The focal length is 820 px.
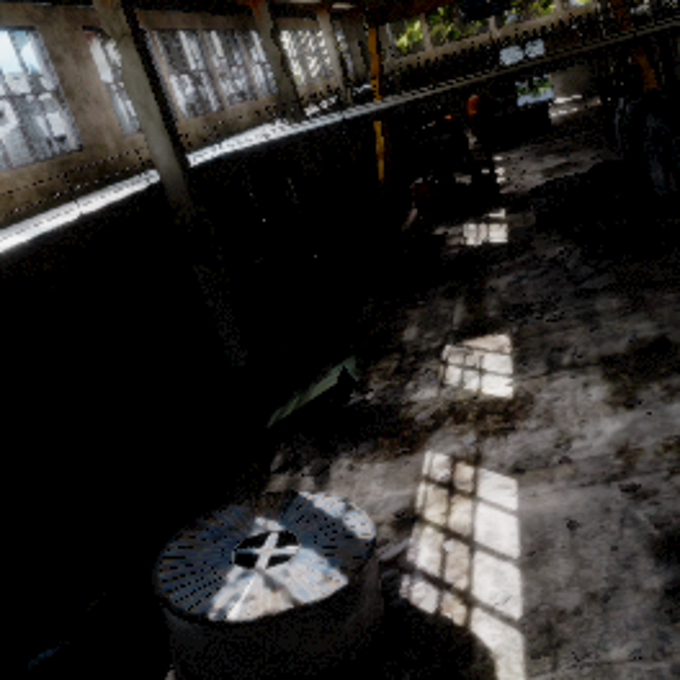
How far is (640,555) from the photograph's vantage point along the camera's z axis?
25.2 feet

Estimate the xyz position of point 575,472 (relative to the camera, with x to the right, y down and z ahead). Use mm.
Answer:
(2785, 1535, 9400)

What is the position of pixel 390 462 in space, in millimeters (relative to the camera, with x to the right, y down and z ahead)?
(735, 1639, 11172)

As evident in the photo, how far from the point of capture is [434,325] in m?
16.0

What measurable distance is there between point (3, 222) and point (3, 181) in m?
0.85

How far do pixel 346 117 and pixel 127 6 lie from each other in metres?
5.64

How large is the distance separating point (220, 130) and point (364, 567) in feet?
71.2

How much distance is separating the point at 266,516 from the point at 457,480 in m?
2.72

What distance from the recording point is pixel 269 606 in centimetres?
713

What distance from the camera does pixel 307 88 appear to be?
129ft

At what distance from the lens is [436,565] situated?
28.3 ft

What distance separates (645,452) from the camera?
9316 millimetres

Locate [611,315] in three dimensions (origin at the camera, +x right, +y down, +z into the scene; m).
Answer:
(4.68, -0.43, 13.62)

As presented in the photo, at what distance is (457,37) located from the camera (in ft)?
210

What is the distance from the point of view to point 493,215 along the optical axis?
2399 centimetres

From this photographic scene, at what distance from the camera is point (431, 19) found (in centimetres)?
6482
